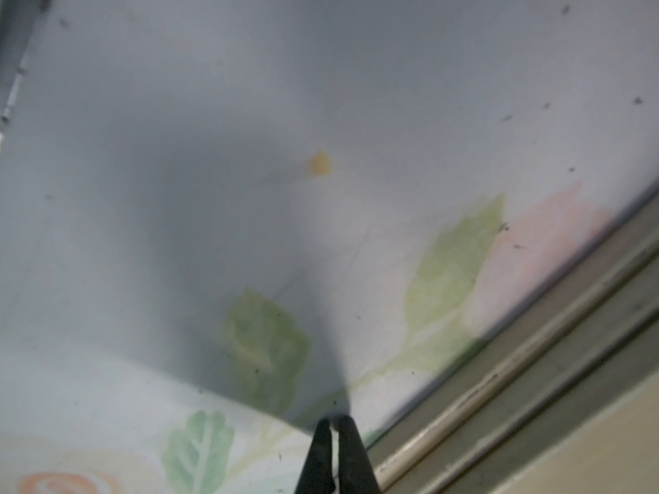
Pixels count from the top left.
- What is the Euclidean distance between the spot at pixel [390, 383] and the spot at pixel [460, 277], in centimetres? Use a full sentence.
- The spot at pixel [390, 383] and the spot at pixel [460, 277] sit about 4 centimetres from each other.
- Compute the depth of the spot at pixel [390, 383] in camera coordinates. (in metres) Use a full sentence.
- Seen from the camera, the spot at pixel [390, 383] lies at a depth of 0.09 metres.
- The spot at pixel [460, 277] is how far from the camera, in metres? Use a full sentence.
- The estimated depth of the spot at pixel [460, 277] from the camera is 0.08 metres.
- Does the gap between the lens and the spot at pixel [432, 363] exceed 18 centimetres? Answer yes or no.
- No.
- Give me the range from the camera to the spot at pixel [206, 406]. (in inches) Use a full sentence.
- The estimated depth of the spot at pixel [206, 406] from the camera is 3 inches.
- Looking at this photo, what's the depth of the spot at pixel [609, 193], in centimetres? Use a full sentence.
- The camera is separated from the spot at pixel [609, 193] by 7 centimetres.
